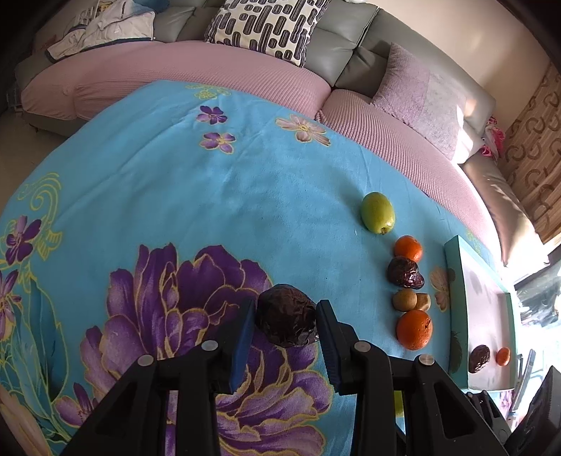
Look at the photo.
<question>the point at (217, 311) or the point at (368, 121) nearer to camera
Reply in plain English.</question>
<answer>The nearer one is the point at (217, 311).</answer>
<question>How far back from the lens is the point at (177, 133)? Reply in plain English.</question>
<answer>It's 21.3cm away.</answer>
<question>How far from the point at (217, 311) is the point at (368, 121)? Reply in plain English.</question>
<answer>~53.8cm</answer>
